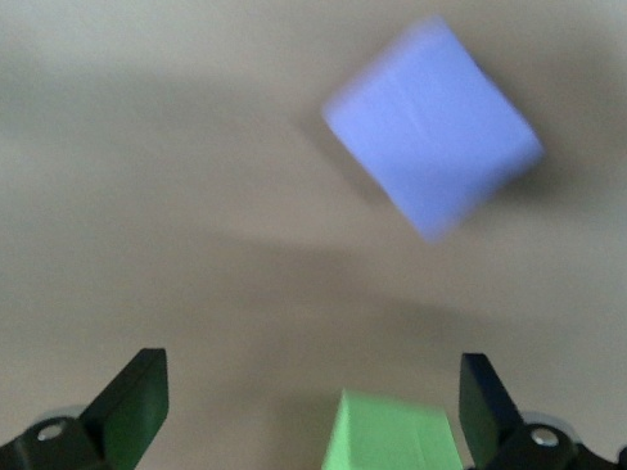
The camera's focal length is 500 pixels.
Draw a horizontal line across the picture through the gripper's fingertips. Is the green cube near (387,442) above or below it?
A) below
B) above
A
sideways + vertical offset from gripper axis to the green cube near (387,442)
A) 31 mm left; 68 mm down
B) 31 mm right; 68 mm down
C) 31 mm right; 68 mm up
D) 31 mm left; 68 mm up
B
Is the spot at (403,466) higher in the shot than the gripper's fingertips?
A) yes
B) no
B
